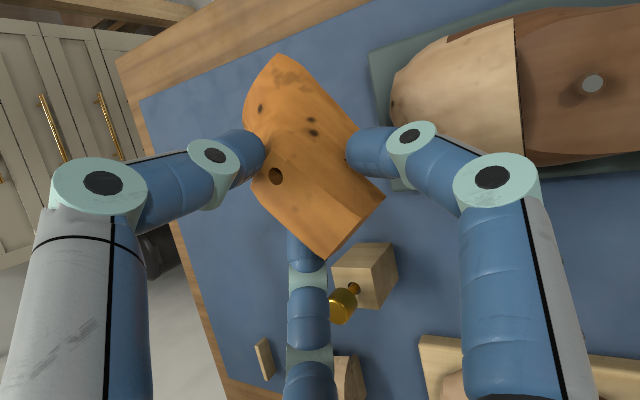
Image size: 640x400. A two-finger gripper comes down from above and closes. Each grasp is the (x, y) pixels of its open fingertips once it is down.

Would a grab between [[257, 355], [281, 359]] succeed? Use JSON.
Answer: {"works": true}

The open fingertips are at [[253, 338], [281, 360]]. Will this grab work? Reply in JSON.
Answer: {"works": true}

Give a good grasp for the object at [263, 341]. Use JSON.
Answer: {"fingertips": [[253, 354], [286, 362]]}

